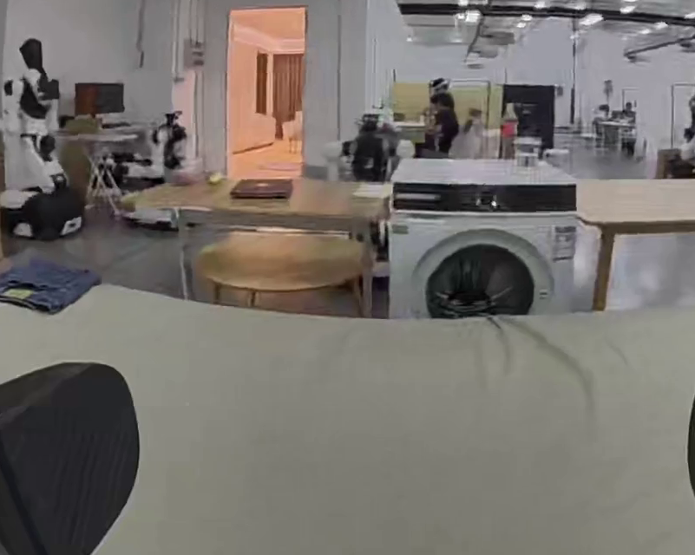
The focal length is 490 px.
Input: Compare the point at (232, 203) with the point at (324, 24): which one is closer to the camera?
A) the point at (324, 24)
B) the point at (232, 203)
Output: B)
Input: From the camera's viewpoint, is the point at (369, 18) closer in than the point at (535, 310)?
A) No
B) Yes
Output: A)
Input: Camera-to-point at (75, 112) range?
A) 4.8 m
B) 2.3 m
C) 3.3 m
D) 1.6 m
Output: A)
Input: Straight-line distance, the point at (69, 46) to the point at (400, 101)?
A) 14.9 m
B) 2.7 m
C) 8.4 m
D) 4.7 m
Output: D)
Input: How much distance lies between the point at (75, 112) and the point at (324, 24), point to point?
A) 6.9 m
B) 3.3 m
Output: B)
